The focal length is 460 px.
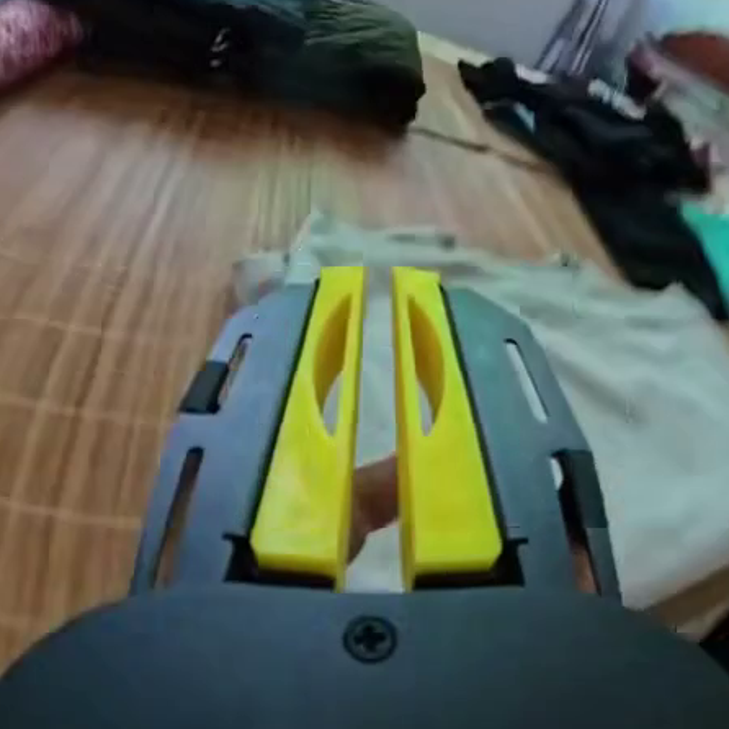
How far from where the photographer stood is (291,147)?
1.254 m

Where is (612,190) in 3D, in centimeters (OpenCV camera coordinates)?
(109.8, -73.1, 175.0)

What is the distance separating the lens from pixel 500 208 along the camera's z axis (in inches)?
55.78

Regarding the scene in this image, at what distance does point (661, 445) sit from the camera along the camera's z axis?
2.772 feet

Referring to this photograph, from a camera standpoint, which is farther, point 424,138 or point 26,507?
point 424,138

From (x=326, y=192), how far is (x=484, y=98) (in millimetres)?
1485

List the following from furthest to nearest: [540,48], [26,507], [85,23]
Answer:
1. [540,48]
2. [85,23]
3. [26,507]

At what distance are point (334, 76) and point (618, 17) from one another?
506.5 centimetres

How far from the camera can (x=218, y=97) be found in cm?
133.1

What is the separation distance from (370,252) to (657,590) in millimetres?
853

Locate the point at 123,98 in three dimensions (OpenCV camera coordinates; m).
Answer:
(-0.766, -0.798, 1.161)

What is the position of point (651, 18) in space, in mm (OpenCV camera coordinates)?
(3374, -3822, 3672)

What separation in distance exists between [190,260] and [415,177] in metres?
0.818

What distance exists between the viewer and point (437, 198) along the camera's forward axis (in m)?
1.327

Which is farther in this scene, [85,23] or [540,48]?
[540,48]

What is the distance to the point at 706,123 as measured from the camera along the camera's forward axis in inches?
119.58

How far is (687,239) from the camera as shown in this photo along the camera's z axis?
158.0 centimetres

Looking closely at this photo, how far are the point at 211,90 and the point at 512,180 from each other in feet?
3.818

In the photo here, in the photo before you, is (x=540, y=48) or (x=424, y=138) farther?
(x=540, y=48)

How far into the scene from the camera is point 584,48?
13.803 feet

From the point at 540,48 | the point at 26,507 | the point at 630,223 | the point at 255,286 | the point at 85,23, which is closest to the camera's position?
the point at 26,507

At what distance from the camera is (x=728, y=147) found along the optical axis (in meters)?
2.859

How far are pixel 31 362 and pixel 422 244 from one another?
2.799 ft
